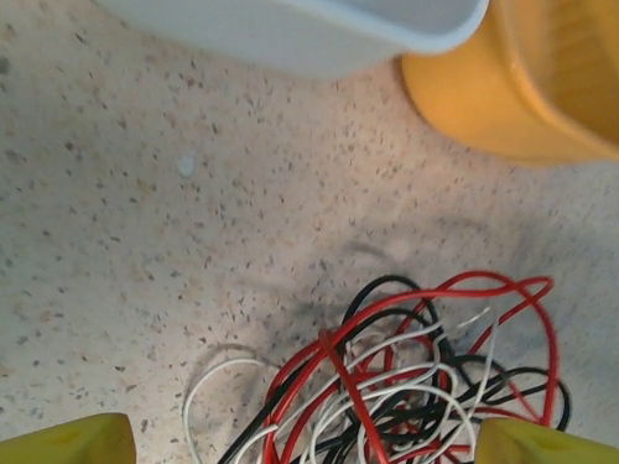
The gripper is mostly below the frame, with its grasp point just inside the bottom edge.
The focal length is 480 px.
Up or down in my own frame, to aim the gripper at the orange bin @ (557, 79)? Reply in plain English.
In gripper coordinates, pointing straight at the orange bin @ (557, 79) requires the gripper to move up.
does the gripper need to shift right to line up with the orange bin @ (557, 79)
yes
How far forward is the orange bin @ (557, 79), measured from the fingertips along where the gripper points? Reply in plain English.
The fingertips would draw level with the orange bin @ (557, 79) after a forward move of 10.6 inches.
